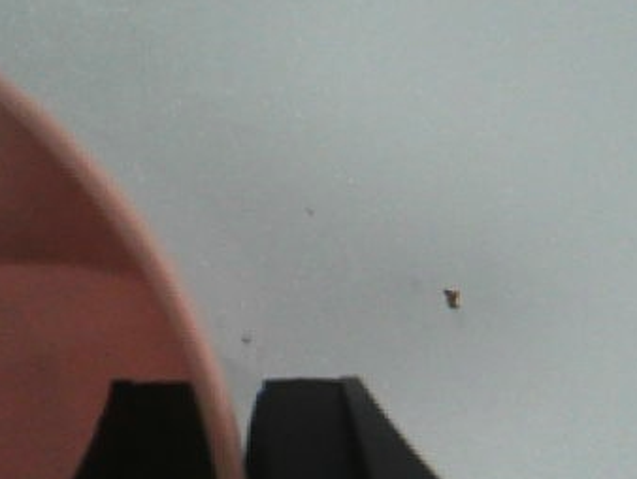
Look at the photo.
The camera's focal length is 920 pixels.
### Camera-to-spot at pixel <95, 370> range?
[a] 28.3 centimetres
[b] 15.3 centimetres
b

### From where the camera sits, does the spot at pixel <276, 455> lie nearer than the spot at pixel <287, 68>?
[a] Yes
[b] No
a

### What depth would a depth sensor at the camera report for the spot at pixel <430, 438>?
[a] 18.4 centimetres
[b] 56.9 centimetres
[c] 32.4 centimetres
a

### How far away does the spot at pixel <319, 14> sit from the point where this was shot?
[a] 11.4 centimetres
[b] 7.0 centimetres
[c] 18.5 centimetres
c

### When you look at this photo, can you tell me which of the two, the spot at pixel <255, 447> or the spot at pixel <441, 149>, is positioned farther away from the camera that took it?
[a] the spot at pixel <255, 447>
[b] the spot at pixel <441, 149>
b

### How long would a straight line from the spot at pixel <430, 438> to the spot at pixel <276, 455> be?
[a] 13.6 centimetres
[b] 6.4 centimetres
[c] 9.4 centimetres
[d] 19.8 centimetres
c

